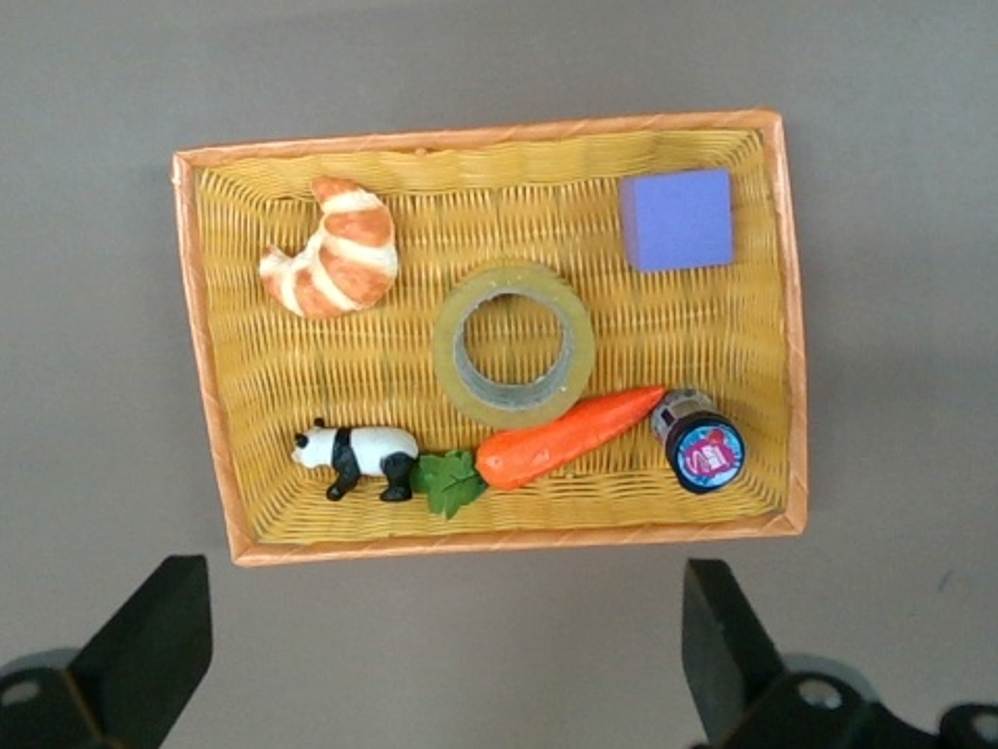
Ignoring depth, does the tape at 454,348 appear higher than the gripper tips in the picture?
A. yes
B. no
A
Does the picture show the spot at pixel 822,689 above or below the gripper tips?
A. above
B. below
B
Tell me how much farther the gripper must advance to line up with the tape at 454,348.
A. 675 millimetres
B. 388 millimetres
B
